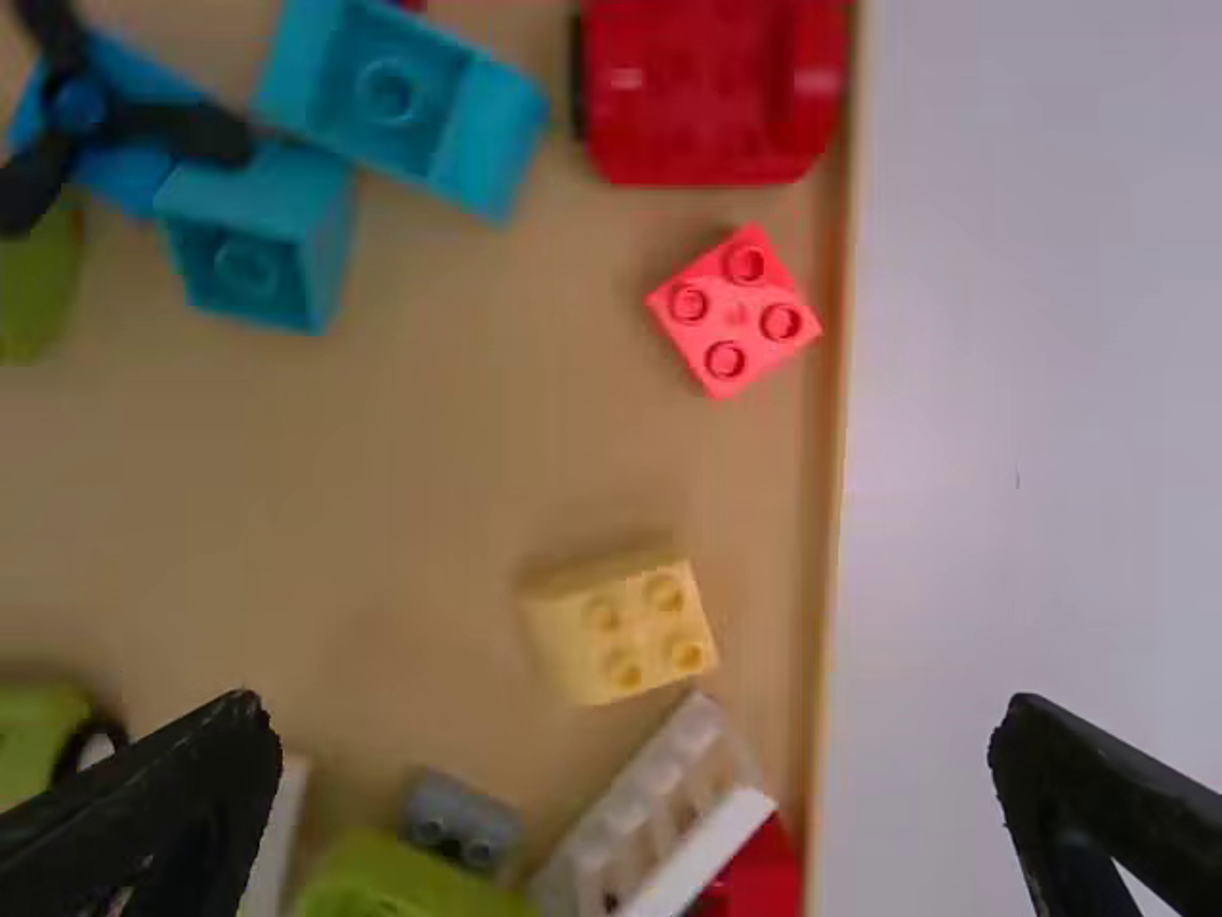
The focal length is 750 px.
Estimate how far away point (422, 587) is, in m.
0.210
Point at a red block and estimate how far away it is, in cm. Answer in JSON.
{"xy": [737, 310], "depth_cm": 18.1}
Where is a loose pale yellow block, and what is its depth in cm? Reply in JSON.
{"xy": [623, 625], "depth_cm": 19.5}
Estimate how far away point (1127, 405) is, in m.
0.214
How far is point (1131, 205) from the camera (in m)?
0.202
